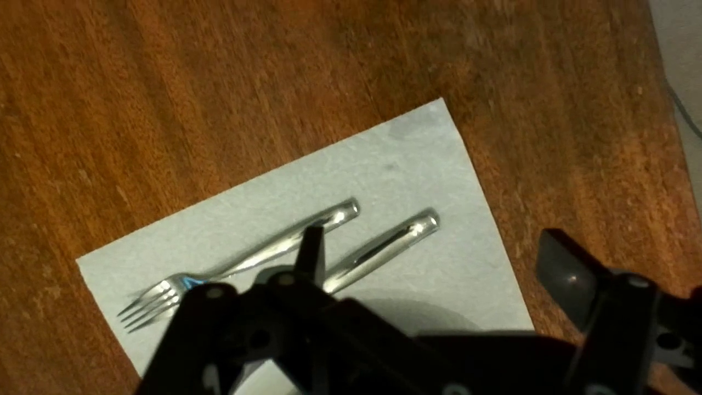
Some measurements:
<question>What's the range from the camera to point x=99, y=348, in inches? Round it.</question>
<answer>12 in</answer>
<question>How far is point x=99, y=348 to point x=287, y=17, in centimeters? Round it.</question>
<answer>28 cm</answer>
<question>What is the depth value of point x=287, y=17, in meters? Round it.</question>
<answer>0.25 m</answer>
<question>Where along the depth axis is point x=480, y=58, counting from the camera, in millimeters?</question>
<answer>250 mm</answer>
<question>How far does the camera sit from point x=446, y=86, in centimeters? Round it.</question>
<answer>25 cm</answer>
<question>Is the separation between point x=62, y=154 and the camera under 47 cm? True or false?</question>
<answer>true</answer>
